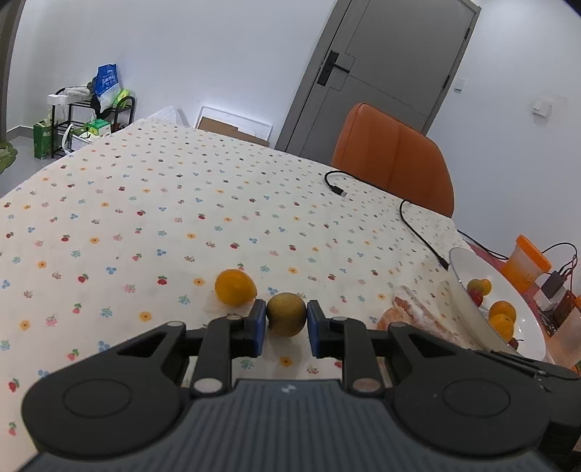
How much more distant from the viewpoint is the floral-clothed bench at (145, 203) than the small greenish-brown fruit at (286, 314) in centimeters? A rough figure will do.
9 centimeters.
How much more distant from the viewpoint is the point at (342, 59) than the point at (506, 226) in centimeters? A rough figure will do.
46 centimeters.
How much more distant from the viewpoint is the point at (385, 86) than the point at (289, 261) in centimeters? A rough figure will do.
118 centimeters.
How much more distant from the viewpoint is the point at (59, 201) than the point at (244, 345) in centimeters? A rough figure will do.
8 centimeters.
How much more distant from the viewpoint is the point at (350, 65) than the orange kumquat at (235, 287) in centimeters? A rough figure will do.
118 centimeters.
